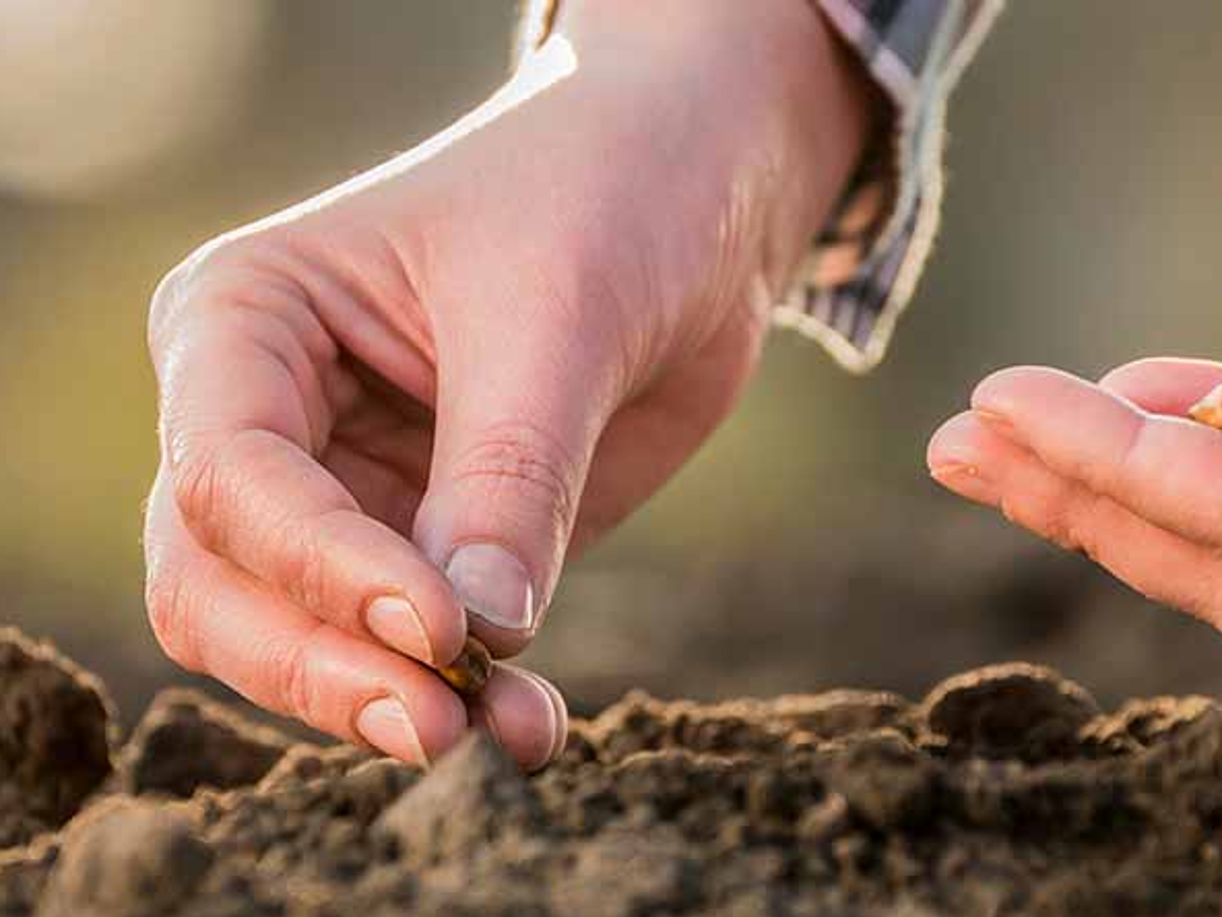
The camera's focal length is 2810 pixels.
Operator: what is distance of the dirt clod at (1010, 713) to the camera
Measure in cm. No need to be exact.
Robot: It's 43 centimetres away.
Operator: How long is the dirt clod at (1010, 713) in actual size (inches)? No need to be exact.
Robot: About 1 inch.
